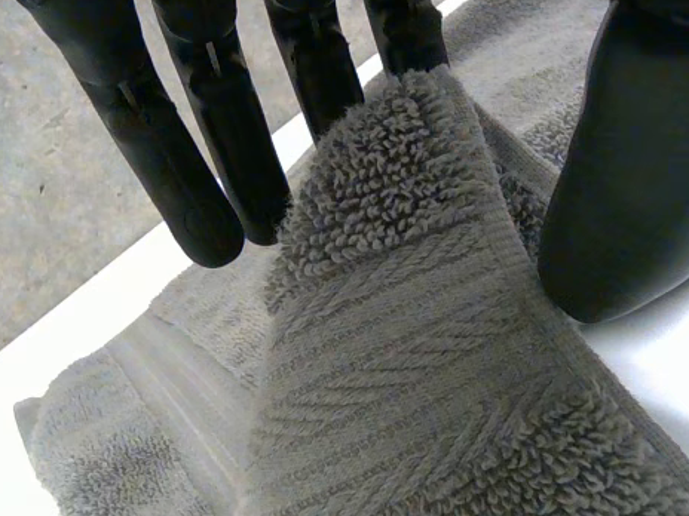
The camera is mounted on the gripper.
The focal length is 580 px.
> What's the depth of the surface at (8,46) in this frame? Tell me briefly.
The camera is 0.573 m from the surface at (8,46).
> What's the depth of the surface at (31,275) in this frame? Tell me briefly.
The camera is 0.608 m from the surface at (31,275).
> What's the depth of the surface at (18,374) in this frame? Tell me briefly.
The camera is 0.520 m from the surface at (18,374).
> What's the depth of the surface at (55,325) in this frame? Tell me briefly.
The camera is 0.578 m from the surface at (55,325).
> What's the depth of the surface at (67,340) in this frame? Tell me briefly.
The camera is 0.533 m from the surface at (67,340).
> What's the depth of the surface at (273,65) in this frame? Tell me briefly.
The camera is 0.688 m from the surface at (273,65).
